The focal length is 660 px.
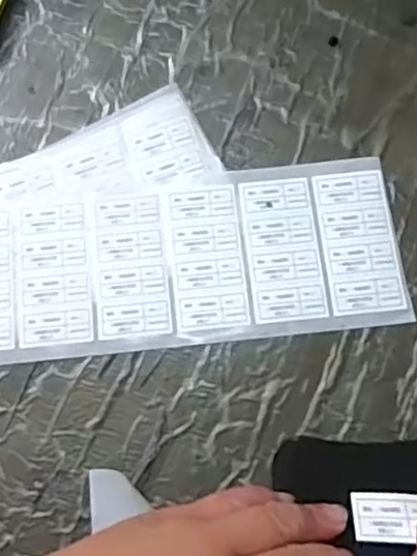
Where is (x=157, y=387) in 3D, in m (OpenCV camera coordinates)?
(-0.027, 0.057, 0.363)

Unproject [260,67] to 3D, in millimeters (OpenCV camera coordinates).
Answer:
(32, -129, 395)

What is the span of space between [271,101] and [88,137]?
11.2 cm

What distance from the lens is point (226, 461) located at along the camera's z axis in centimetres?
35.8

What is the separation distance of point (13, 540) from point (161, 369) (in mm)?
110

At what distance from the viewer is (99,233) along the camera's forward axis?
1.228 feet

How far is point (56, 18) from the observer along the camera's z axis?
1.306 ft

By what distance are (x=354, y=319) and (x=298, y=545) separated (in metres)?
0.121

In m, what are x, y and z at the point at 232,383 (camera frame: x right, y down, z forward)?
(0.012, 0.055, 0.364)

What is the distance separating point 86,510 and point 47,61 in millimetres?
256

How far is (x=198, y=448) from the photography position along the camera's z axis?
0.359m

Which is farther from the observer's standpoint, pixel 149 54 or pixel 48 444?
pixel 149 54

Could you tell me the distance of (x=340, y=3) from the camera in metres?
0.402

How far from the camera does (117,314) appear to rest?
0.368 meters

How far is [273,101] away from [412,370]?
17.0cm

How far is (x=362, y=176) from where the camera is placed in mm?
384

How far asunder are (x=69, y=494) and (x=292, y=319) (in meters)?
0.146

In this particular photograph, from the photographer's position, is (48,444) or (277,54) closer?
(48,444)

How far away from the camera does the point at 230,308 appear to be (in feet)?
1.215

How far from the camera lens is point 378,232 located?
37.8 centimetres
